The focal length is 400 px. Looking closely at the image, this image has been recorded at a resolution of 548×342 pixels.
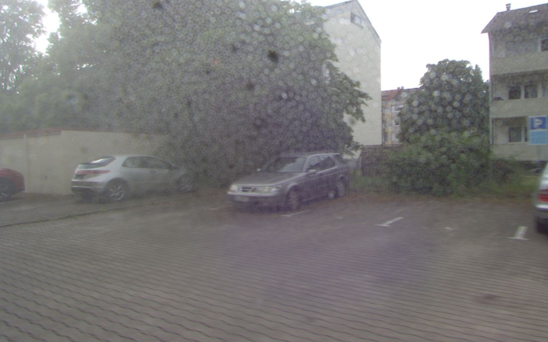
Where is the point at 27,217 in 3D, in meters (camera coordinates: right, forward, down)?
(-6.02, 10.68, 1.08)

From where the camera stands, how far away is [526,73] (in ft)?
80.6

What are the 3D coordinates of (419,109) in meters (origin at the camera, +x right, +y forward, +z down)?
(19.24, 50.86, -7.85)

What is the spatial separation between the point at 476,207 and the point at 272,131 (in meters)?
7.85

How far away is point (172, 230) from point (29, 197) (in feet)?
29.5

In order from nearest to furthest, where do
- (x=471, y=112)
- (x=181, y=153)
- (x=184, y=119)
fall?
(x=184, y=119) → (x=181, y=153) → (x=471, y=112)

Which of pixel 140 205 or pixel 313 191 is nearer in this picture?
pixel 313 191

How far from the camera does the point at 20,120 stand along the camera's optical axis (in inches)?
983

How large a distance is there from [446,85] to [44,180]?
150 ft

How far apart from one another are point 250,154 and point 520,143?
19.8m

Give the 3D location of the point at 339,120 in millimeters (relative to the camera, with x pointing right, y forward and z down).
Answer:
(2492, 14974, -1844)

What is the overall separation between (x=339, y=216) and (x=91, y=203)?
7850 millimetres

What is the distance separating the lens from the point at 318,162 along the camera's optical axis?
11822mm

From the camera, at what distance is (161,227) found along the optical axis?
8.86 metres

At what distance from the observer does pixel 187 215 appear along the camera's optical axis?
33.8 feet

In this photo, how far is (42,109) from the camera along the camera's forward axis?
22356mm

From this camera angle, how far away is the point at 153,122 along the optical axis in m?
18.4

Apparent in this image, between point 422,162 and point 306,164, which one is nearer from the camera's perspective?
point 306,164

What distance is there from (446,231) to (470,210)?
241 centimetres

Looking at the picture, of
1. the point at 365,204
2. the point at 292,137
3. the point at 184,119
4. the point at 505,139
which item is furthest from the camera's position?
the point at 505,139

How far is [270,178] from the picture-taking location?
10430mm

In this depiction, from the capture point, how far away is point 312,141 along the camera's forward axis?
17.6 metres
